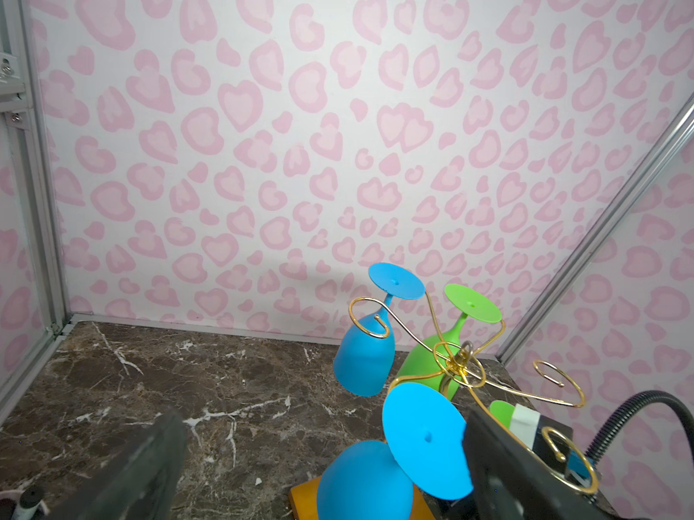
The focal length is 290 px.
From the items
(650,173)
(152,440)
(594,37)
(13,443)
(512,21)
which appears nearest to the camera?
(152,440)

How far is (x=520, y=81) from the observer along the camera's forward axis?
594mm

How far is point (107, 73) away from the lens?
1.340 ft

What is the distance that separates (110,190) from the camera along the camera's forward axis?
0.48 metres

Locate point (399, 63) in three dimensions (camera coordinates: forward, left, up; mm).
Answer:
(521, -88, 323)

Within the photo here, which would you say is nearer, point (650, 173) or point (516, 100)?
point (516, 100)

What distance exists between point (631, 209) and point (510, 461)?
96.4 cm

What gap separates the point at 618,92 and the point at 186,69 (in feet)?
2.74

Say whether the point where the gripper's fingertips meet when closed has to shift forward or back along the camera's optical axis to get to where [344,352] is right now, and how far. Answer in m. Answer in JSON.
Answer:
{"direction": "forward", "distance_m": 0.327}

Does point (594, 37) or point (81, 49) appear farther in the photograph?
point (594, 37)

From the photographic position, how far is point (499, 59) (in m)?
0.56

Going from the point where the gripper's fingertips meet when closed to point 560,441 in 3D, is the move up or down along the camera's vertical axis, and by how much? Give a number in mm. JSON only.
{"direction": "down", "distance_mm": 99}

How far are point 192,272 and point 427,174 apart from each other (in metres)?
0.54

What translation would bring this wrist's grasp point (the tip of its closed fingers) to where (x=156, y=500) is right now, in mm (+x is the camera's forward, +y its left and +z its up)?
(-18, 43, -11)

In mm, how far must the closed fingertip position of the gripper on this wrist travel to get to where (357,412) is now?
575

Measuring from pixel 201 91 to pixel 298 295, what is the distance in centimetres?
43.1

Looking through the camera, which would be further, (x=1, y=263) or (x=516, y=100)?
(x=516, y=100)

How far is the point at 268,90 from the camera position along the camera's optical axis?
19.03 inches

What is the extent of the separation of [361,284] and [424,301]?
0.20m

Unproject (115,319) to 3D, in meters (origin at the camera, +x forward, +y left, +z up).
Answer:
(0.576, 0.492, -0.119)

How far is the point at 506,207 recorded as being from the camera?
72.8 centimetres

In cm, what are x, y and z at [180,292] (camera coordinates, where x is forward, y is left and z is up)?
(61.2, 37.0, -6.7)

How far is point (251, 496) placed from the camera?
427 mm

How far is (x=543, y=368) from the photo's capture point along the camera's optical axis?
0.90 metres

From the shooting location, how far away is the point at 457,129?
60.7 cm

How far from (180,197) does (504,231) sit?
0.74 meters

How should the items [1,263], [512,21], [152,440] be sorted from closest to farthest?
1. [152,440]
2. [1,263]
3. [512,21]
